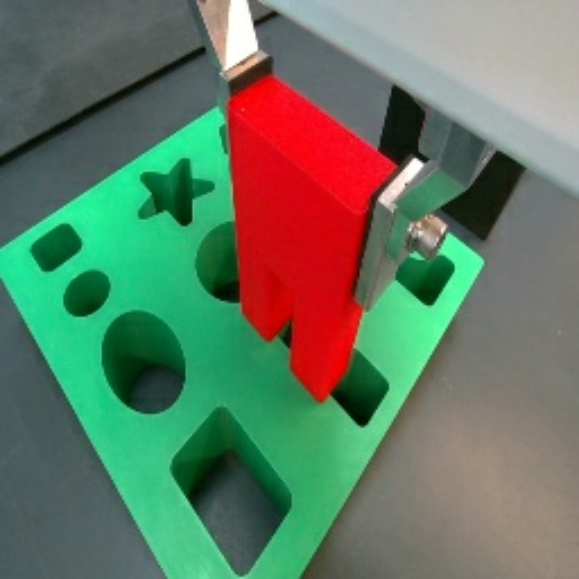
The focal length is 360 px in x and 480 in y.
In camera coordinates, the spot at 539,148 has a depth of 6 centimeters.
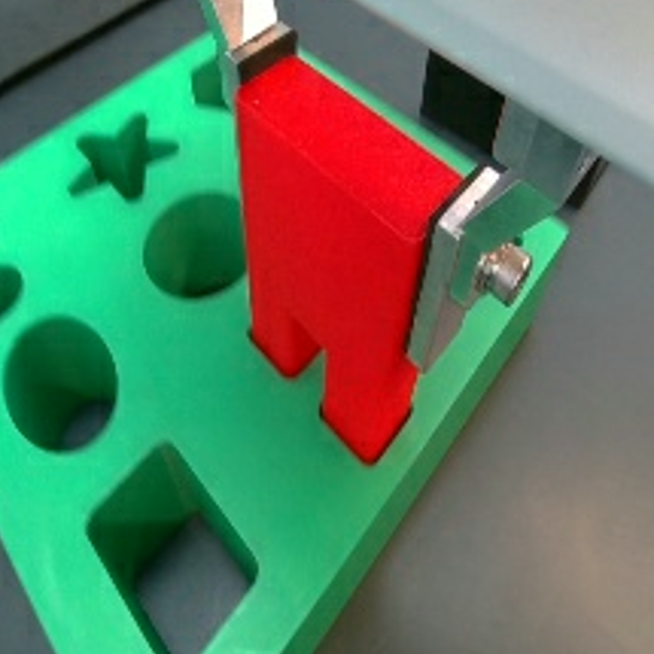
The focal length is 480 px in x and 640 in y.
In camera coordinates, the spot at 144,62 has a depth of 38 centimeters.
